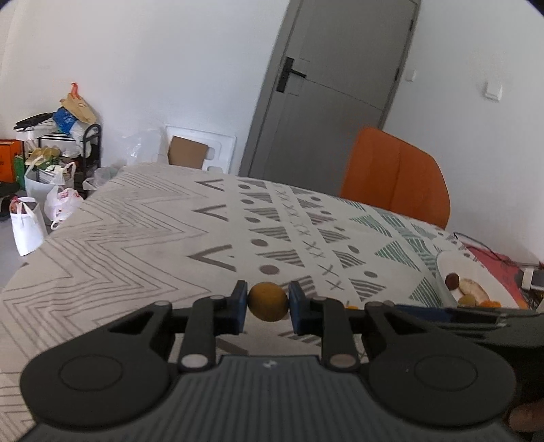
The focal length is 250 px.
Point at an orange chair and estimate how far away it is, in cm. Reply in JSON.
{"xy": [394, 180], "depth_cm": 75.8}
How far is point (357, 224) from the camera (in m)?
0.381
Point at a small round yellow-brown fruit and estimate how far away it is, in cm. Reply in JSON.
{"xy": [267, 302], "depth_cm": 12.7}
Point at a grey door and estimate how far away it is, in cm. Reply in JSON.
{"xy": [326, 101], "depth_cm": 145.6}
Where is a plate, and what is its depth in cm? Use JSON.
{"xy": [445, 261], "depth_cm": 29.9}
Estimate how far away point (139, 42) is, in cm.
107.6
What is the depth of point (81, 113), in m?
1.111
